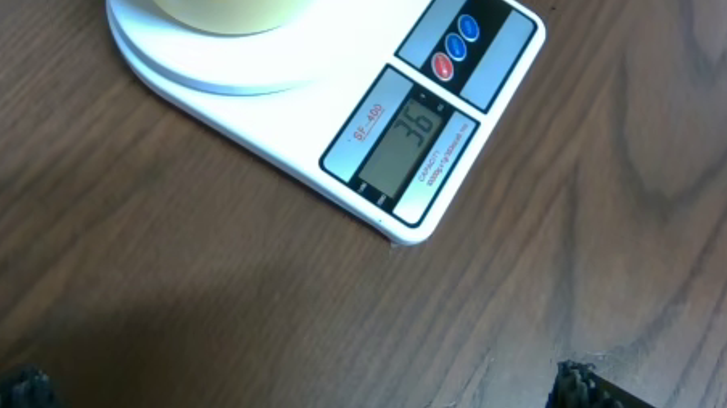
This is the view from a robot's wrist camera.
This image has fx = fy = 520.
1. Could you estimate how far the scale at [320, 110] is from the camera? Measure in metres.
0.250
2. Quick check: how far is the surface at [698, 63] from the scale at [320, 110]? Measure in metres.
0.221
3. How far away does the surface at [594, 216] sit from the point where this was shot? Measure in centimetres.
27.2
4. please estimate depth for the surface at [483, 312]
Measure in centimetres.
24.7
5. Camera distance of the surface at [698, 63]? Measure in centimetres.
31.6
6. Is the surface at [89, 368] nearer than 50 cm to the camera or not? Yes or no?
yes
